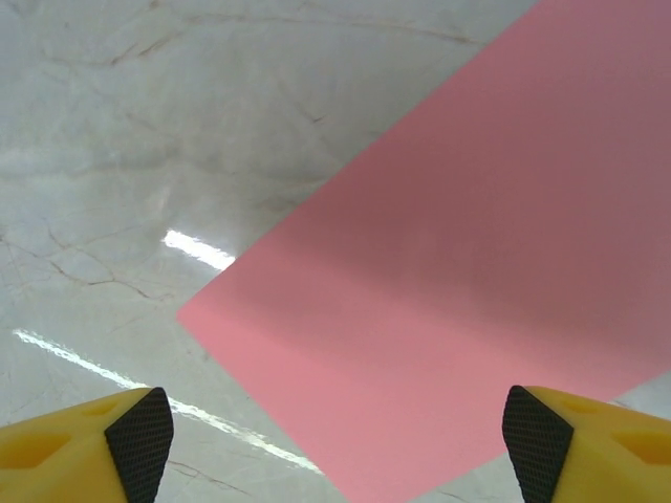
Prompt: Please report the distance between the lens and the spot at pixel (354, 306). Tell me briefly.
Response: 12.0 centimeters.

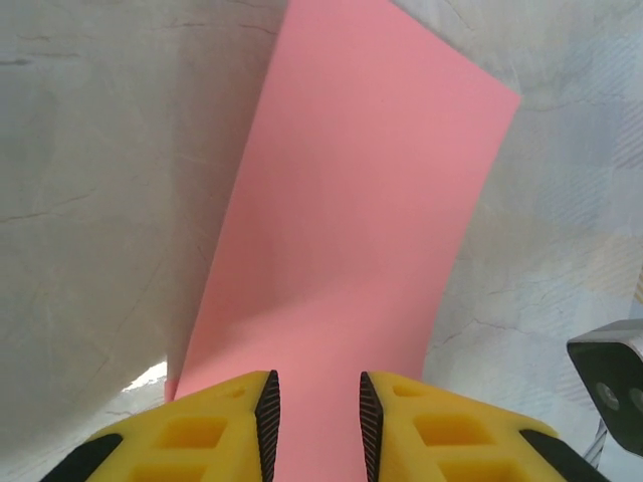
Prompt: Please report the distance between the lens and the spot at pixel (279, 124). Tell me briefly.
Response: 10.6 centimeters.

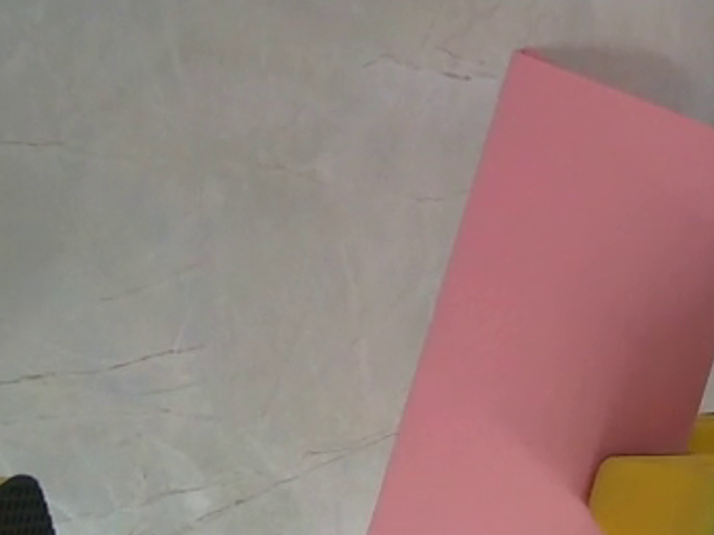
Prompt: Please report the distance between the lens and the spot at pixel (40, 327). Tell me briefly.
Response: 12.6 centimeters.

